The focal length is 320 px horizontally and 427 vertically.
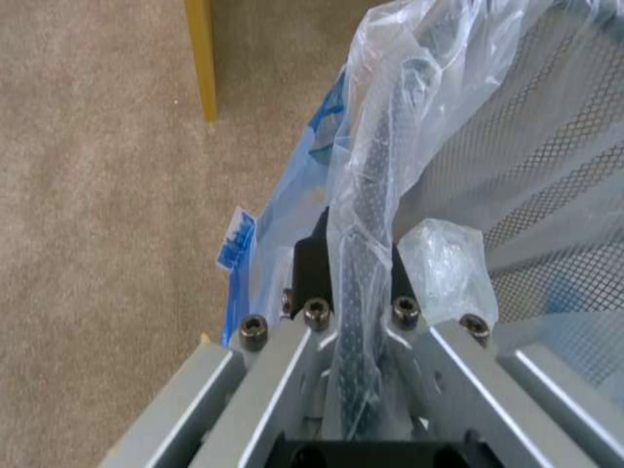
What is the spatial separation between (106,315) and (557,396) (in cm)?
53.2

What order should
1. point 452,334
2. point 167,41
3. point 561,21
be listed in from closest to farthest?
point 452,334 < point 561,21 < point 167,41

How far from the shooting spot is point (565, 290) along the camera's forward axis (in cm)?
20.1

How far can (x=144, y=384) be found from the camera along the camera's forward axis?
433mm

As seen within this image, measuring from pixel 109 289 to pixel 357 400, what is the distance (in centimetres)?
49.4

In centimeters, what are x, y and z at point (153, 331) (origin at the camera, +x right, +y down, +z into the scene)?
(-23.3, 10.4, 45.8)

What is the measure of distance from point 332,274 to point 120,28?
770mm

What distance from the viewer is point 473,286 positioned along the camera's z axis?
0.23 metres

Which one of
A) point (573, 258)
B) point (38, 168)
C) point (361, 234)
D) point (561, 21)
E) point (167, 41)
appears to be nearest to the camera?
point (361, 234)

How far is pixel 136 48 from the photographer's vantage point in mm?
648

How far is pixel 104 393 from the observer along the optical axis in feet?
1.39

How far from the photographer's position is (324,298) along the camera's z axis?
0.345 feet

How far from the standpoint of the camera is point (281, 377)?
74mm

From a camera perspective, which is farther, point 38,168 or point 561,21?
point 38,168

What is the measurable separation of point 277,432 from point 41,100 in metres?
0.74

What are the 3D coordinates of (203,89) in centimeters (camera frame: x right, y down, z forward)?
(-19.2, -19.4, 55.3)

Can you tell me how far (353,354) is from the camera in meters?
0.10

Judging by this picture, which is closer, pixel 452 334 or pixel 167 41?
pixel 452 334

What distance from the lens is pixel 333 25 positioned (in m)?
0.74

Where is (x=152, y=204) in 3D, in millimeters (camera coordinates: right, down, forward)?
(-270, -41, 529)

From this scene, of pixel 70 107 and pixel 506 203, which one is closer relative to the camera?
pixel 506 203

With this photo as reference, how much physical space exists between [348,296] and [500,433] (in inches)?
1.94

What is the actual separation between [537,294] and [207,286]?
0.42 meters
